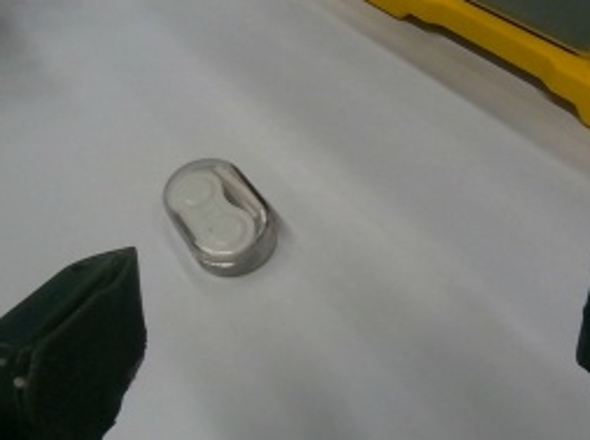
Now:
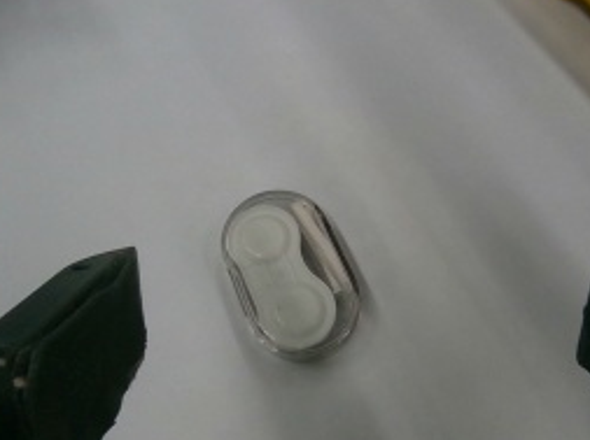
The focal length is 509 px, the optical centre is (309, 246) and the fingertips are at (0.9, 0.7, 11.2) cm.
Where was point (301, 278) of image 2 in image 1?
[226, 210]
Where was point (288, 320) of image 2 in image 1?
[218, 237]
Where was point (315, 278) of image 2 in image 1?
[237, 209]
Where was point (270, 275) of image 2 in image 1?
[202, 213]
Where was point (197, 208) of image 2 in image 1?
[143, 192]
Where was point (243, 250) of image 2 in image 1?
[181, 201]
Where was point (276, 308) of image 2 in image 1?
[209, 232]
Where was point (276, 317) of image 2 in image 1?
[210, 238]
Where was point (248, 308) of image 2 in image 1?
[187, 237]
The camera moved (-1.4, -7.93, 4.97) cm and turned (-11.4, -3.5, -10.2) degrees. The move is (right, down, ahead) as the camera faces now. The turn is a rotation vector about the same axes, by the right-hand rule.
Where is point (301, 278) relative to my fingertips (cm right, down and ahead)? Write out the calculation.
In image 1: (226, 210)
Lens distortion: small
Without the rotation = (226, 210) rotated by (11.4, 3.5, 10.2) degrees = (272, 95)
Parallax in y = 95 - 278 = -183 px
Pixels from centre = 95 - 246 = -151 px
Depth = (focal length * move down - pixels from centre * move ahead) / parallax = (509 * (-7.93) - (-151) * 4.97) / (-183) = (-4036.37 - (-750.47)) / (-183) = -3285.9 / (-183) = 18.0 cm
Right of the camera = (x - centre x) * depth / focal length = (301 - 309) * 18.0 / 509 = -0.3 cm
Down from the camera = (y - centre y) * depth / focal length = (278 - 246) * 18.0 / 509 = 1.1 cm
From the fingertips = (right, down, depth) - fingertips = (-0.3, 1.1, 18.0) - (0.9, 0.7, 11.2) = (-1.2, 0.4, 6.8) cm
Would the fingertips close on that exact spot? no
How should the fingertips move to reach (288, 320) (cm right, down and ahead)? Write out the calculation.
In image 1: (218, 237)
Lens distortion: small
Without the rotation = (218, 237) rotated by (11.4, 3.5, 10.2) degrees = (260, 121)
Parallax in y = 121 - 320 = -199 px
Pixels from centre = 121 - 246 = -125 px
Depth = (focal length * move down - pixels from centre * move ahead) / parallax = (509 * (-7.93) - (-125) * 4.97) / (-199) = (-4036.37 - (-621.25)) / (-199) = -3415.12 / (-199) = 17.2 cm
Right of the camera = (x - centre x) * depth / focal length = (288 - 309) * 17.2 / 509 = -0.7 cm
Down from the camera = (y - centre y) * depth / focal length = (320 - 246) * 17.2 / 509 = 2.5 cm
From the fingertips = (right, down, depth) - fingertips = (-0.7, 2.5, 17.2) - (0.9, 0.7, 11.2) = (-1.6, 1.8, 6.0) cm
Would the fingertips close on that exact spot? no
